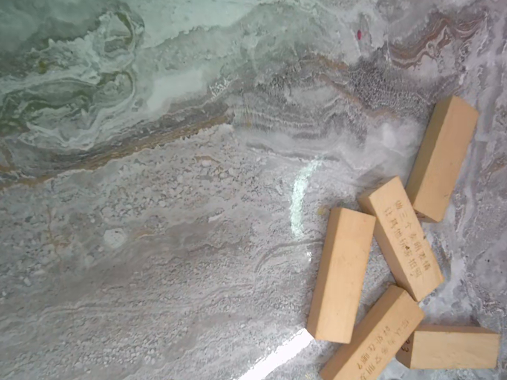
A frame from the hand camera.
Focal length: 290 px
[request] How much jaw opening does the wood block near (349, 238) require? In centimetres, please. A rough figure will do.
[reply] Roughly 3 cm
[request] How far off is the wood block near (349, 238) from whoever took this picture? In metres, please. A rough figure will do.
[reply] Roughly 0.17 m
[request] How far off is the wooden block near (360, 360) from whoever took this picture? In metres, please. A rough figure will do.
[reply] Roughly 0.18 m
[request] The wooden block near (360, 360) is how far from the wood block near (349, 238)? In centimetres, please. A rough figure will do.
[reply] Roughly 7 cm
